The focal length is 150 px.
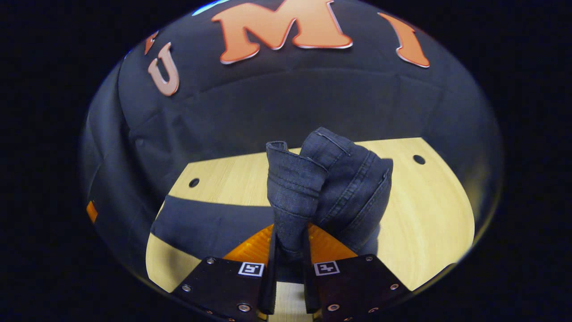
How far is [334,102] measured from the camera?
1.247ft

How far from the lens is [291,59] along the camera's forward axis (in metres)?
0.28

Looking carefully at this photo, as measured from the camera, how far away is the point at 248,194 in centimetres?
41.3

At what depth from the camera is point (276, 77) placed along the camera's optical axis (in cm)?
33.4

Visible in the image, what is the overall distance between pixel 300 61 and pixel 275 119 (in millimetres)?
231

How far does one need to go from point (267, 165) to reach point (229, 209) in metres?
0.22

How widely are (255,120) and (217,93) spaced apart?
0.579 feet

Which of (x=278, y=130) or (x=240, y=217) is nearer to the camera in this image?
(x=240, y=217)

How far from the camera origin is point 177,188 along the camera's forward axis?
0.50m

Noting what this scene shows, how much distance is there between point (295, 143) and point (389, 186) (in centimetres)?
42.1

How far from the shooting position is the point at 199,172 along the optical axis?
560mm

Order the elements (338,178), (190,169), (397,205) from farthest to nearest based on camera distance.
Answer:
(190,169) → (397,205) → (338,178)

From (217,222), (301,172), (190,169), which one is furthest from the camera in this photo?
(190,169)

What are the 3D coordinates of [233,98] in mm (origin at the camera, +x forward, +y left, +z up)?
(397, 172, 246)

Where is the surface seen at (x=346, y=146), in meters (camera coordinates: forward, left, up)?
(0.125, -0.056, 0.020)

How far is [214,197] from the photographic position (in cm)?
42.4

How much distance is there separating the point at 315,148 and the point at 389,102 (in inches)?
17.46

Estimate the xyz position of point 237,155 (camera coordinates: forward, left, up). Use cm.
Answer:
(60.4, 21.7, 5.0)

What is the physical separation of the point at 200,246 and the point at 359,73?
0.69 metres

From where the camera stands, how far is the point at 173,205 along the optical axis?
391mm

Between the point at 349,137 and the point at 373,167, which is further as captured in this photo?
the point at 349,137

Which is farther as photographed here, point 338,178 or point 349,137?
point 349,137

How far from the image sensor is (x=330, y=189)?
5.10 inches
